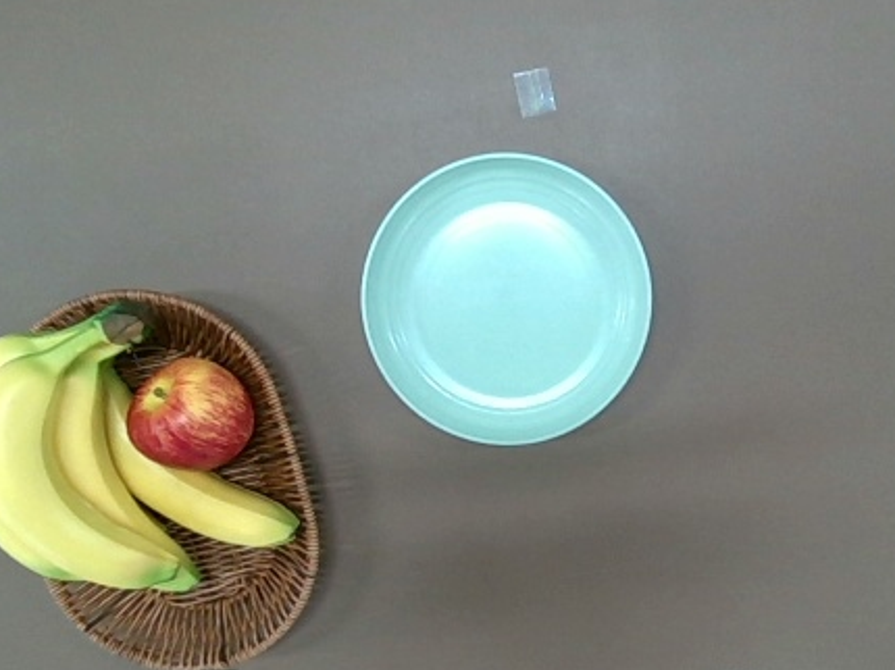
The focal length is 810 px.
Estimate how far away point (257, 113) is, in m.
0.557
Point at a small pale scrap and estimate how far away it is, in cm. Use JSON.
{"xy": [533, 84], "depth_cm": 55.0}
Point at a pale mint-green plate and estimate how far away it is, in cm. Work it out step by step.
Location: (506, 292)
Endpoints: (506, 155), (506, 444)
Apparent span = 444 - 155 = 289 px
True span ~ 19.7 cm
Distance = focal length * true span / apparent span = 810 * 19.7 / 289 = 55.2 cm
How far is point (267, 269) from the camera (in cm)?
57.3
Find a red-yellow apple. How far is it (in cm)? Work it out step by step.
Location: (190, 413)
Endpoints: (140, 388), (246, 442)
Apparent span = sqrt((246 - 140)**2 + (442 - 388)**2) = 119 px
True span ~ 7.6 cm
Distance = focal length * true span / apparent span = 810 * 7.6 / 119 = 51.7 cm
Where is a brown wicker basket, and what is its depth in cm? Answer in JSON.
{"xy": [250, 596], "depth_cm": 60.5}
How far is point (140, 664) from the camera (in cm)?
62.3
